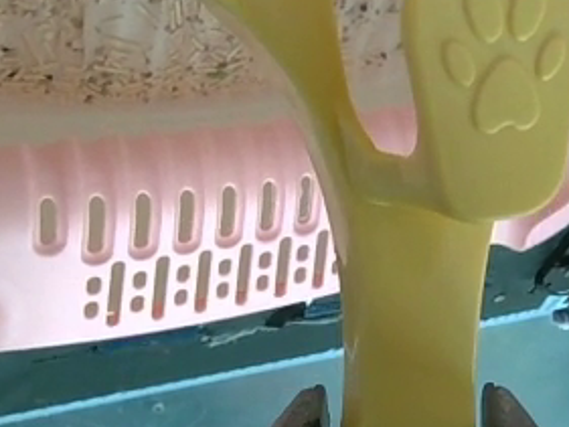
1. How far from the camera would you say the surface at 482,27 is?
3.4 in.
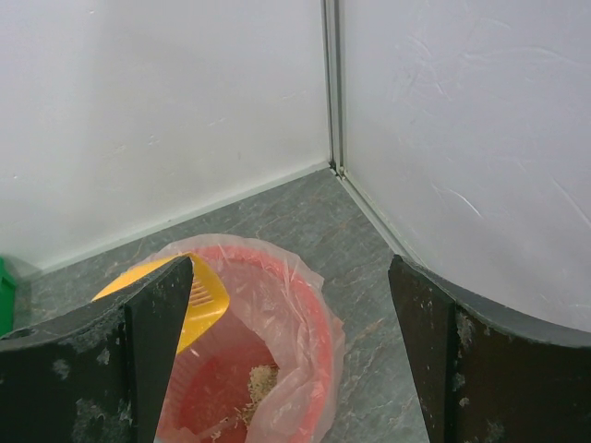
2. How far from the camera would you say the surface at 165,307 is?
4.8 in.
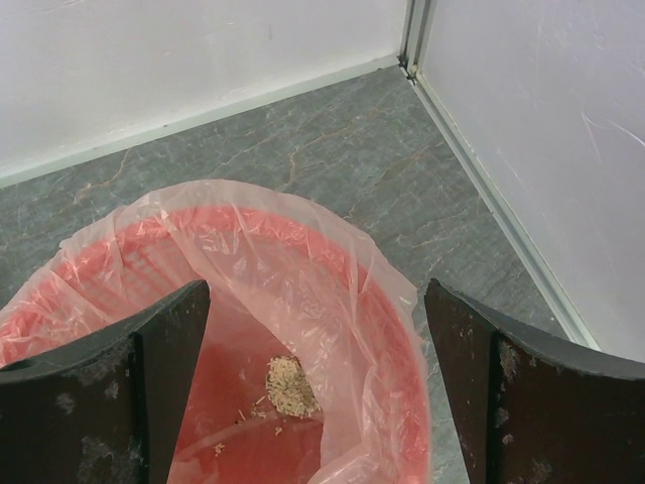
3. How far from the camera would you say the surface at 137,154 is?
21.9 in.
